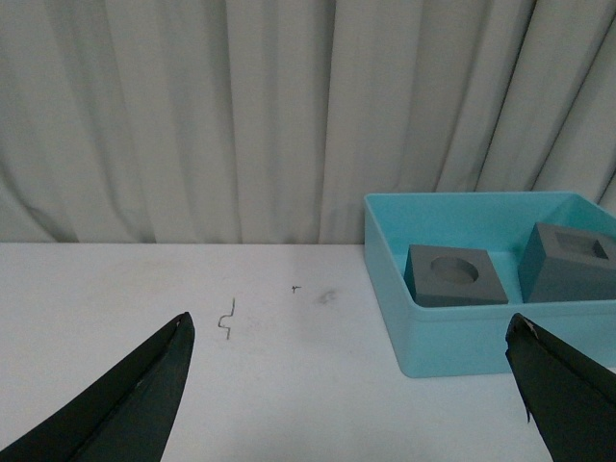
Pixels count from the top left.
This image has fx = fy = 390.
[request] Along the viewing direction, how far away is point 30,203?
[reply] 56.8 centimeters
[request] Could you check if point 75,254 is closer to the camera than 40 centimeters? True or false?
[reply] False
[request] Is point 421,200 in excess of 90 centimeters from the lens? True or false?
[reply] False
[request] how far away is point 282,399 from the camera in this shot
[reply] 37.8 centimeters
